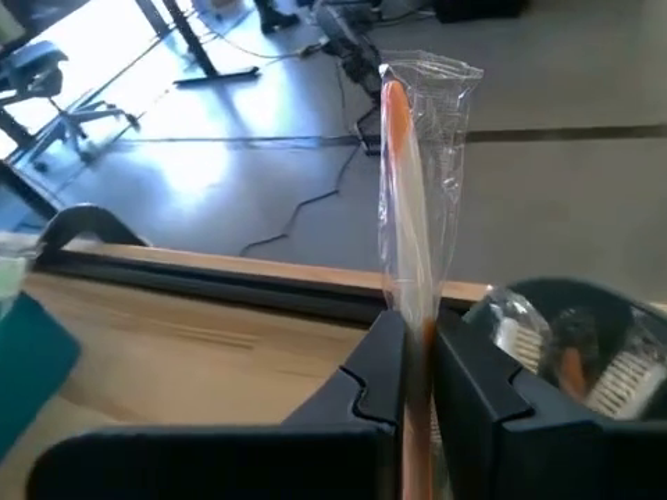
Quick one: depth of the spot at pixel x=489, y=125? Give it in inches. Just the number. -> 68.4
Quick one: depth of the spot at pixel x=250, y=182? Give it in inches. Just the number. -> 82.2
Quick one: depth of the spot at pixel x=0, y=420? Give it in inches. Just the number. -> 12.8
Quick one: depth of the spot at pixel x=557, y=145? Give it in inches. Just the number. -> 60.2
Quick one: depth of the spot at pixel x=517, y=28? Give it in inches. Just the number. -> 85.3
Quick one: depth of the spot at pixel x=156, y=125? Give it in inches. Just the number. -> 115.4
